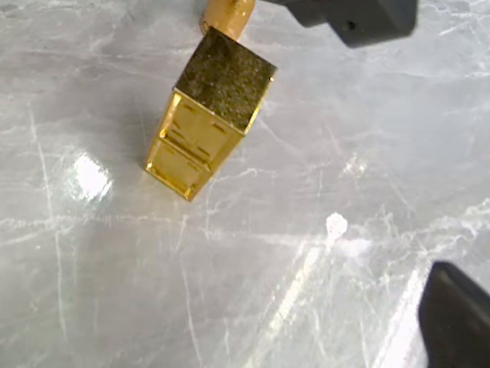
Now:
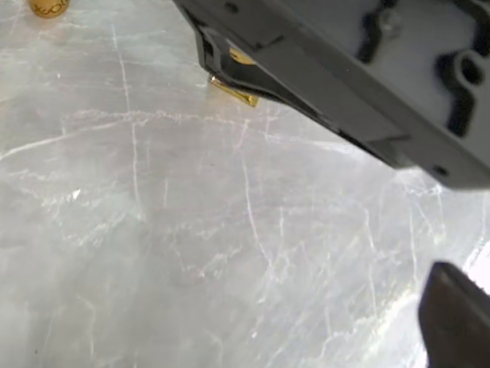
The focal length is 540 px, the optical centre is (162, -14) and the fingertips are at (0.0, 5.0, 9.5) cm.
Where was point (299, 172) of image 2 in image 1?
[243, 273]
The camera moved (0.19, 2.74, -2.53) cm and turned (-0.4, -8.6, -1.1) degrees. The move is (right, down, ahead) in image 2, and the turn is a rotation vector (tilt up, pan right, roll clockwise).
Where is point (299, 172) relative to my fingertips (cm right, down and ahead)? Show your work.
In image 1: (243, 273)
Lens distortion: small
Without the rotation = (243, 273) rotated by (0.4, 8.6, 1.1) degrees = (322, 280)
Parallax in y = 280 − 172 = 108 px
Pixels from centre = 280 − (-14) = 294 px
Depth = (focal length × move down − pixels from centre × move ahead) ÷ parallax = (540 × 2.74 − 294 × (-2.53)) ÷ 108 = (1479.6 − (-743.82)) ÷ 108 = 2223.42 ÷ 108 = 20.6 cm
Right of the camera ≈ 5.2 cm
Down from the camera ≈ 6.7 cm
From the fingertips = (right, down, depth) − fingertips = (5.2, 6.7, 20.6) − (0.0, 5.0, 9.5) = (5.2, 1.7, 11.1) cm
Would closing now pinch that exact spot? no
